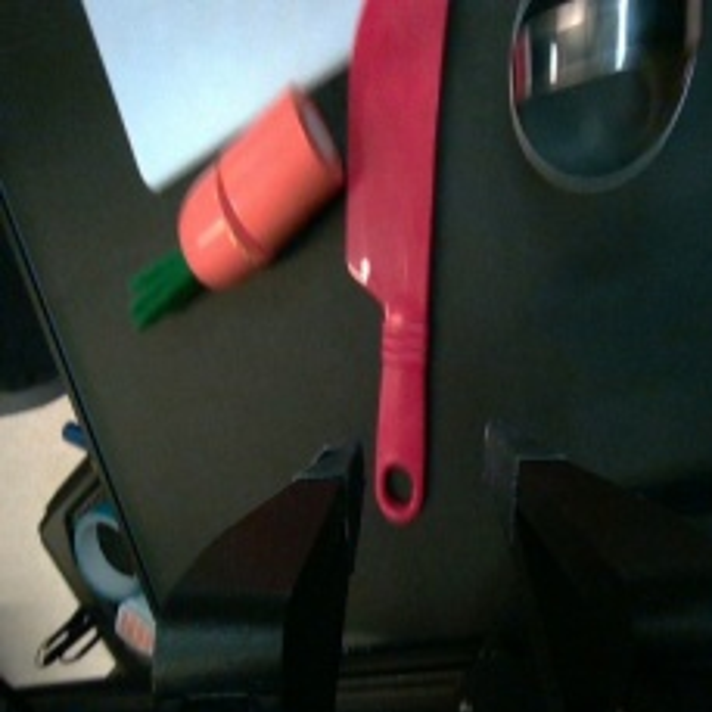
Need the toy carrot's length. No need to be exact. 0.12 m
Judging from the image, how far is the toy carrot at [250, 194] from the metal cutter at [607, 79]? No need to be exact. 0.14 m
As seen in the photo, which lies farther from the camera: the toy carrot or the metal cutter? The toy carrot
